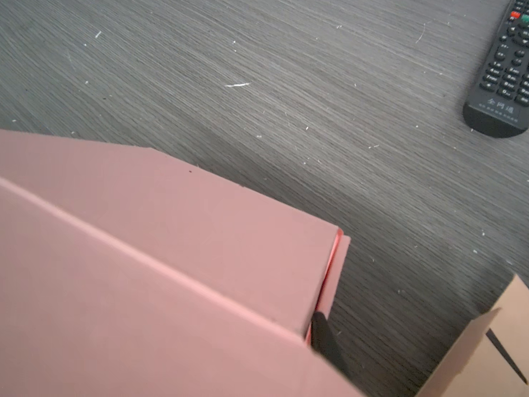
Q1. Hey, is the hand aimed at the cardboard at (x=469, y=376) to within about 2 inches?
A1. No

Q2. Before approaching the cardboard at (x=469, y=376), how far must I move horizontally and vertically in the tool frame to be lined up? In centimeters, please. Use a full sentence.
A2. The alignment correction needed for the cardboard at (x=469, y=376) in the tool frame is 10.1 centimeters right and 6.9 centimeters down.

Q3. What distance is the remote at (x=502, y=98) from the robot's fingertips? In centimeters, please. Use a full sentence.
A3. The separation between the fingertips and the remote at (x=502, y=98) measures 21.4 centimeters.

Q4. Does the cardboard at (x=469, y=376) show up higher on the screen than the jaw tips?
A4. No.

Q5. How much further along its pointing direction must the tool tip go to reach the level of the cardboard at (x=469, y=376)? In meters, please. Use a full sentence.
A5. Moving straight along its axis, the tool tip reaches the level of the cardboard at (x=469, y=376) after 0.017 meters.

